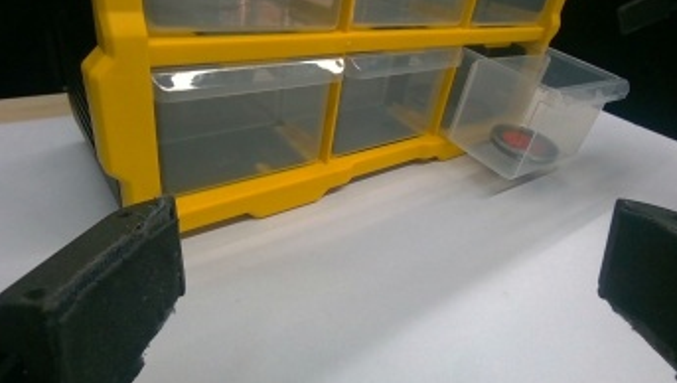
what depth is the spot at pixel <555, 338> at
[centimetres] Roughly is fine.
24 cm

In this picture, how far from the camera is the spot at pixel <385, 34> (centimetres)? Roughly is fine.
28 cm

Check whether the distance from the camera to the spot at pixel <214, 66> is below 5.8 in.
nope

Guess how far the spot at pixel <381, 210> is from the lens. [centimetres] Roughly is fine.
32 cm

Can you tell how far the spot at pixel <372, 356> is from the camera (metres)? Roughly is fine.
0.22 m

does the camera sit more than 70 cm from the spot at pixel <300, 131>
nope

